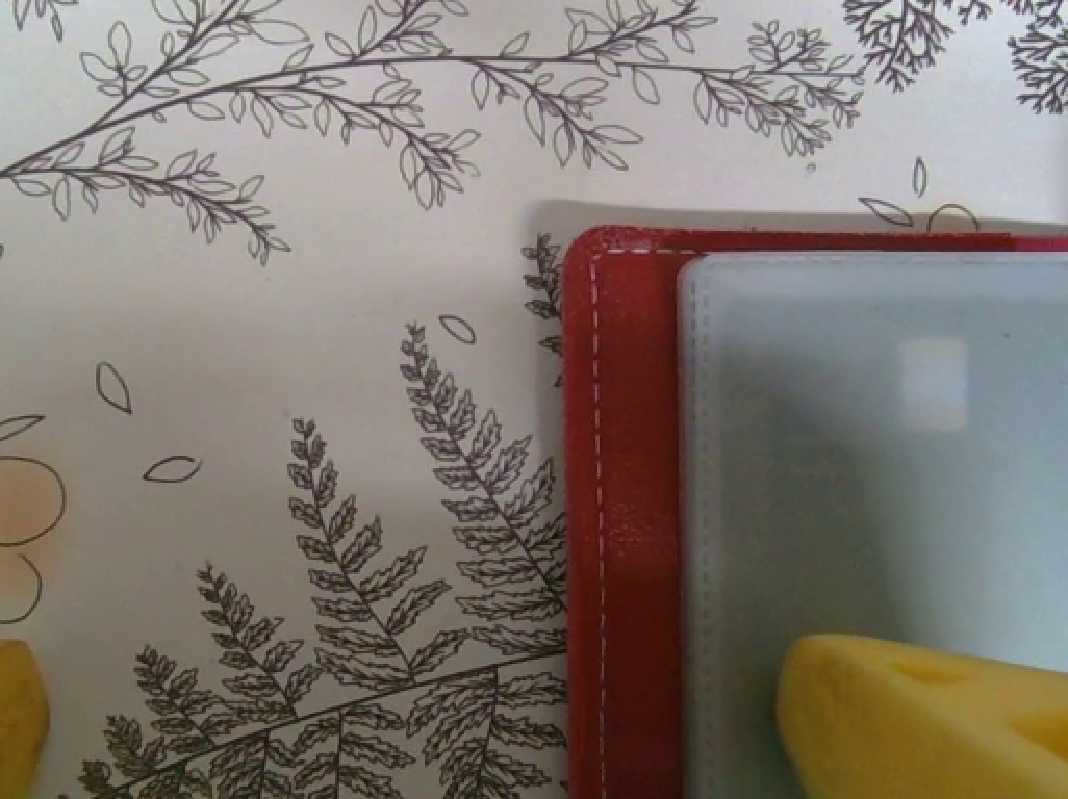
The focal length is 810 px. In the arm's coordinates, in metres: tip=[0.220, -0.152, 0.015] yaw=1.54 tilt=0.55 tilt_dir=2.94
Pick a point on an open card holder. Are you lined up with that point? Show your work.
Open card holder: pixel (623, 560)
Where the gripper would land: (434, 659)
Error right in the picture ≈ 0.022 m
Error up in the picture ≈ 0.012 m
Picture right, in the arm's axes = (cos(yaw), sin(yaw)) = (cos(1.54), sin(1.54)) = (0.031, 1.000)
Picture up, in the arm's axes = (-sin(yaw), cos(yaw)) = (-1.000, 0.031)
Move = error right * picture right + error up * picture up = 0.022 * (0.031, 1.000) + 0.012 * (-1.000, 0.031) = (-0.011, 0.022) m
Target = tip + move = (0.220, -0.152) + (-0.011, 0.022) = (0.209, -0.130) m
Length of the move = sqrt((-0.011)^2 + 0.022^2) = 0.025 m
Lined up (within 0.02 m)? 0.025 >= 0.02, so no
